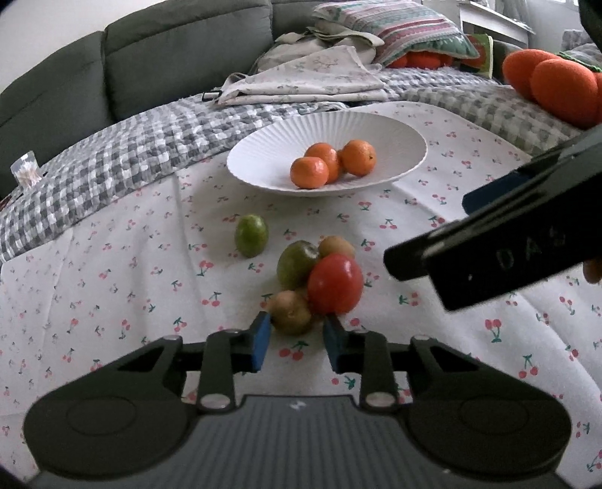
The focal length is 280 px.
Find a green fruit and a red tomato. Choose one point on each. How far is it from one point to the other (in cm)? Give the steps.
Green fruit: pixel (251, 235), depth ≈ 21.8 cm
Red tomato: pixel (335, 284), depth ≈ 15.4 cm
Gap across the image ≈ 6.5 cm
Depth gap = 21.8 - 15.4 = 6.4 cm
Straight-line distance = √(gap across the image² + depth gap²) = √(6.5² + 6.4²) = 9.1 cm
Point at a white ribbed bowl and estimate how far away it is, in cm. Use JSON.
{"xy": [262, 158], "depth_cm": 31.1}
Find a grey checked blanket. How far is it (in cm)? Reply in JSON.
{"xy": [141, 150], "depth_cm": 36.9}
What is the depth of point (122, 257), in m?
0.259
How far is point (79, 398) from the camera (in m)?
0.048
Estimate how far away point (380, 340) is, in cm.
9.3
